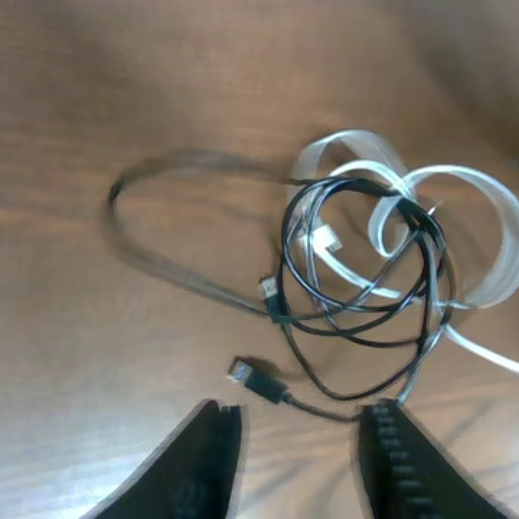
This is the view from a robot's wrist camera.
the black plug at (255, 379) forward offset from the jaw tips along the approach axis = 7.5 inches
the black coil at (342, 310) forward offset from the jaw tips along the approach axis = 9.7 inches
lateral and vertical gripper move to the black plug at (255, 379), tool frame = Left by 1.3 inches / down by 5.9 inches
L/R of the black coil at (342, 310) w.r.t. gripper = Right
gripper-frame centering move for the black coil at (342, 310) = Right by 1.3 inches / down by 5.0 inches
